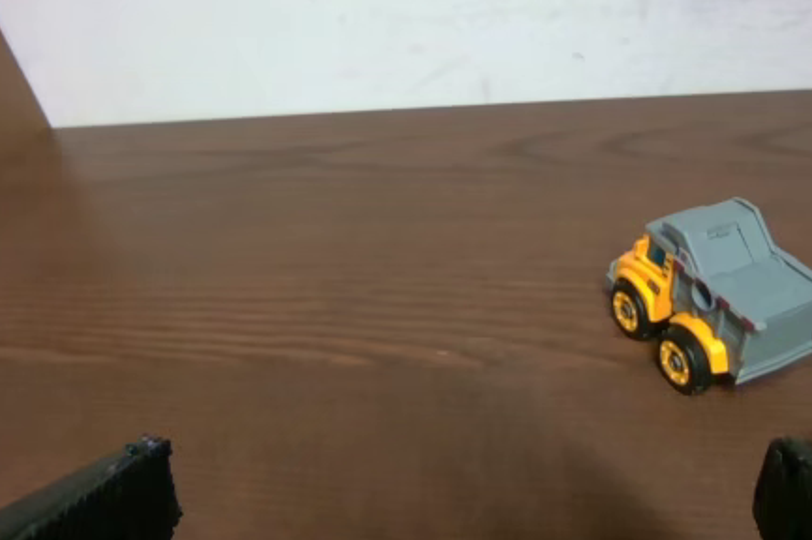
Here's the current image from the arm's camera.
Suppose you drive the end effector forward by 80mm. Would you still come up short of the truck at <717, 295>?
Answer:
Yes.
Is the target, the truck at <717, 295>, left or right of where the fingers are?
Answer:
right
